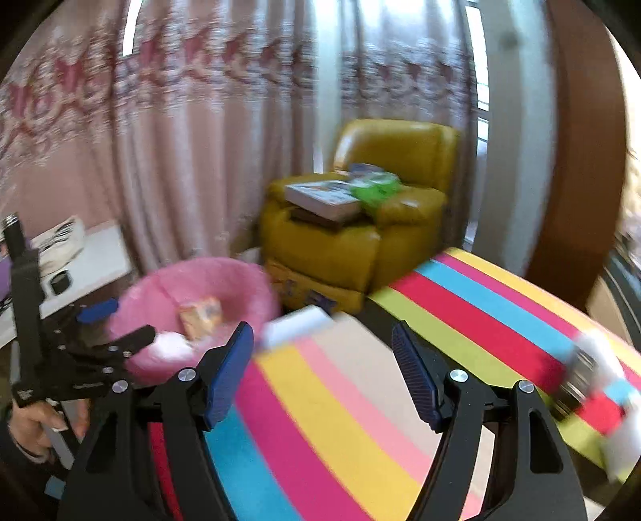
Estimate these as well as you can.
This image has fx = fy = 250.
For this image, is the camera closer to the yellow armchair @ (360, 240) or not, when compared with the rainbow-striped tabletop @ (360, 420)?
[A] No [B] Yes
[A]
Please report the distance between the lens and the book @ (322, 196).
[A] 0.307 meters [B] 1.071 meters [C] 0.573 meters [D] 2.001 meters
[B]
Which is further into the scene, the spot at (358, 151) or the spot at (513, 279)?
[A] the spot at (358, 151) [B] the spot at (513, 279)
[A]
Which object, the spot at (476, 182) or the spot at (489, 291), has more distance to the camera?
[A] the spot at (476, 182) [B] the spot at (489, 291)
[A]
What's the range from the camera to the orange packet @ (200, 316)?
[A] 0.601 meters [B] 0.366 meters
[B]
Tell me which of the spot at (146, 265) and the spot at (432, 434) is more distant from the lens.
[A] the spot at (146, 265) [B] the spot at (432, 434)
[A]
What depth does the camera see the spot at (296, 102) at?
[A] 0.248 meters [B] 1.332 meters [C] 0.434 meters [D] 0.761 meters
[B]
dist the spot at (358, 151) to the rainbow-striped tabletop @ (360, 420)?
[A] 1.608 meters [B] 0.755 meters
[A]
